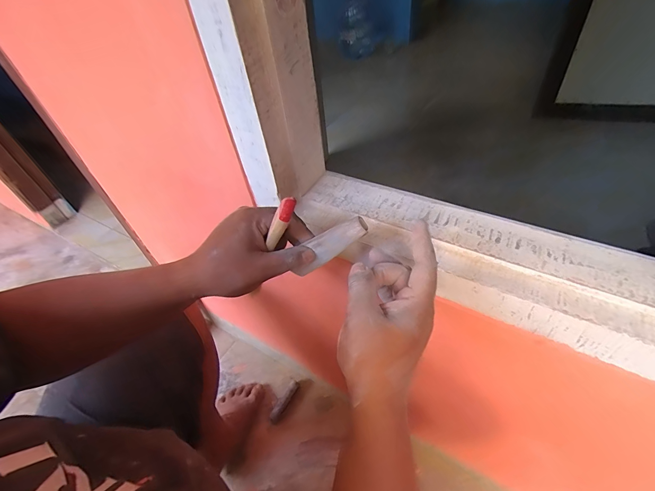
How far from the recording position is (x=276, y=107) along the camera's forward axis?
34.8 cm

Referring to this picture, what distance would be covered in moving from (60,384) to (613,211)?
82.95 inches

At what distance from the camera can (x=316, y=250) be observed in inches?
13.57

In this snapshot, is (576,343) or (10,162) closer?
(576,343)

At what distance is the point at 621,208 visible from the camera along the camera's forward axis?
158.7 centimetres

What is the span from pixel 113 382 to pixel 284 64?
44.0 centimetres

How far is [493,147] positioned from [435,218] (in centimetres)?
149.8

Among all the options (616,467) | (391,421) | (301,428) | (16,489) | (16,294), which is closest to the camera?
(16,489)

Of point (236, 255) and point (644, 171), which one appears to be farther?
point (644, 171)

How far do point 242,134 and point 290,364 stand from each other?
68.8 cm

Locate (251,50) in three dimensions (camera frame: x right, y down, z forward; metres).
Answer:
(-0.068, -0.174, 0.299)

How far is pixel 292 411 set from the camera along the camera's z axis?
31.93 inches

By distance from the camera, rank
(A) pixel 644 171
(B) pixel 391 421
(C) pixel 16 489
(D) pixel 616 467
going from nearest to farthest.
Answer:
1. (C) pixel 16 489
2. (B) pixel 391 421
3. (D) pixel 616 467
4. (A) pixel 644 171

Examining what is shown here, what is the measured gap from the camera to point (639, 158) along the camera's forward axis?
1483mm

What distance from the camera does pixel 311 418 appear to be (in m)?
0.794

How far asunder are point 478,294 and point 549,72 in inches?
59.76

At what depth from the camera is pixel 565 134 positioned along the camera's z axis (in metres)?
1.548

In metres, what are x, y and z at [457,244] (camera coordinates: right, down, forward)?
(0.139, -0.001, 0.358)

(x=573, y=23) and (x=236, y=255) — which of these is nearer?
(x=236, y=255)

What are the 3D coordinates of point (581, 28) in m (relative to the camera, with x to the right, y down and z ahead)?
(0.947, -0.809, 1.248)

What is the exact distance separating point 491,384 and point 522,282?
0.206 metres

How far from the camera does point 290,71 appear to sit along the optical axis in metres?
0.338

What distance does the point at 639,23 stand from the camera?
3.968ft
